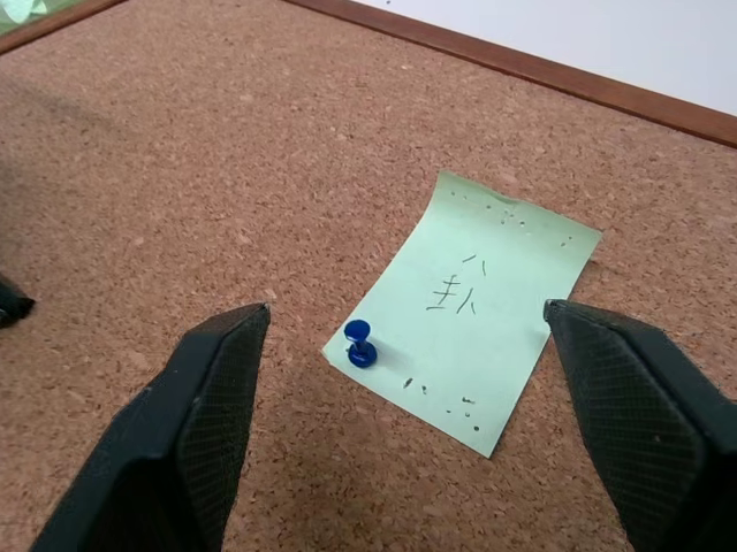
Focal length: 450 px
In terms of width, is the pale green paper note larger than 2.1 cm? yep
Considering the location of the pale green paper note near column 469, row 350, what displacement along the camera's left/right, up/down and forward/back would the blue pushpin near column 362, row 353 need to reach it? In cm, please. 2.9 cm right; 0.0 cm up; 0.3 cm forward
